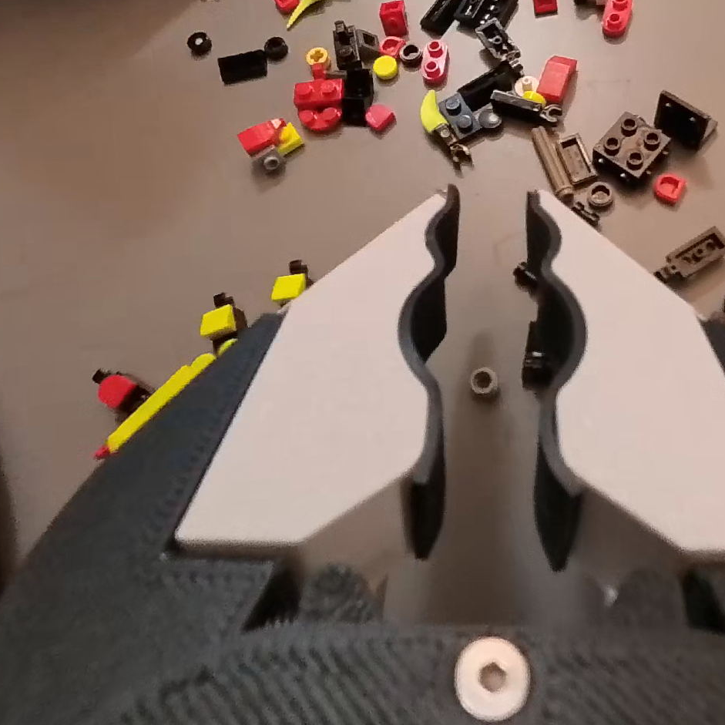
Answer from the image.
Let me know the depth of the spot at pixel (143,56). Roughly 231 millimetres from the viewpoint.
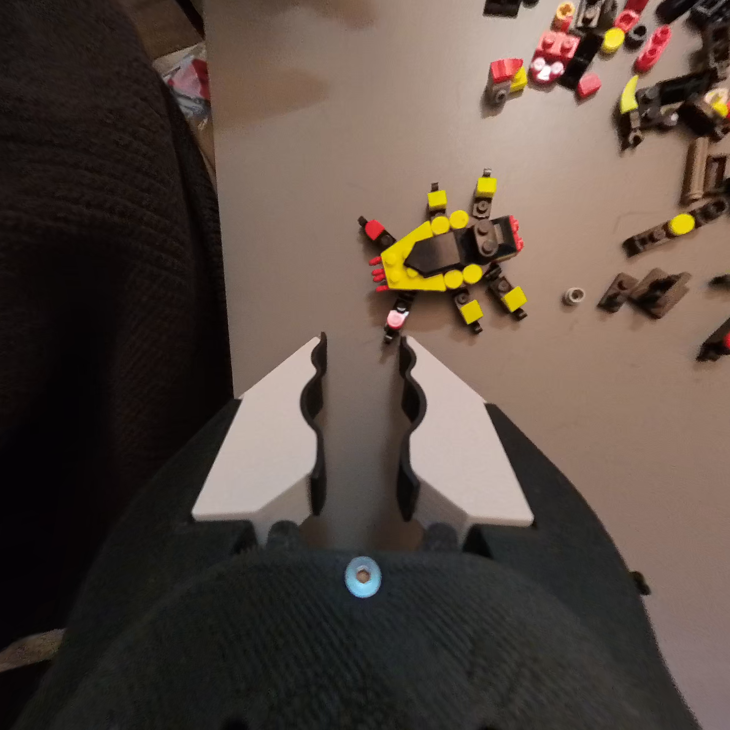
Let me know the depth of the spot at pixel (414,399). Roughly 104 millimetres from the viewpoint.
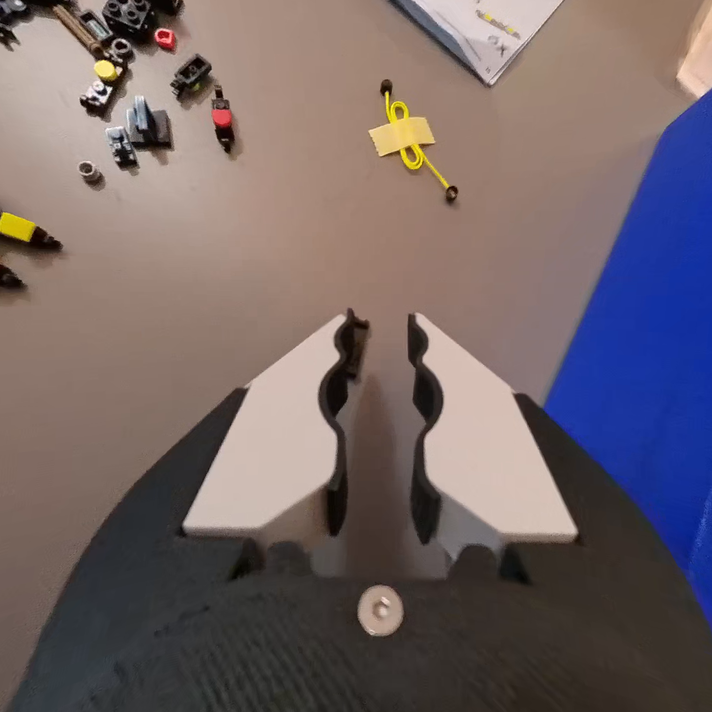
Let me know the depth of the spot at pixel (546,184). Roughly 211 millimetres from the viewpoint.
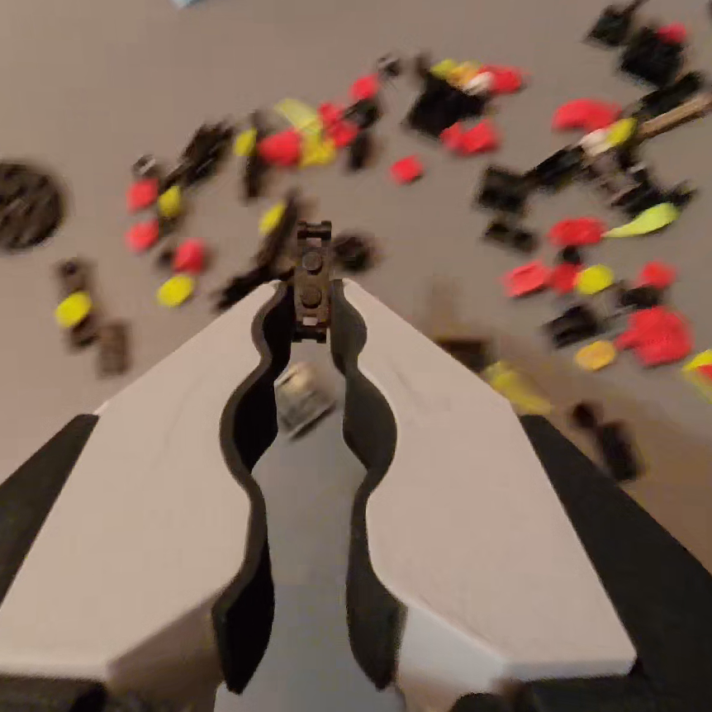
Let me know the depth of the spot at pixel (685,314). Roughly 207 millimetres from the viewpoint.
